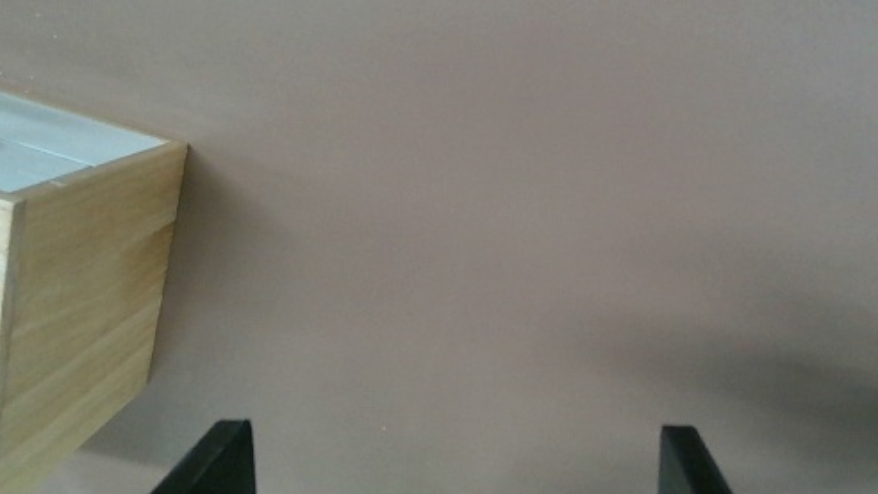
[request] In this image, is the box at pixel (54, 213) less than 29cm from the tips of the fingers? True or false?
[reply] false
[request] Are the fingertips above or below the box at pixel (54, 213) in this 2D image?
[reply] below
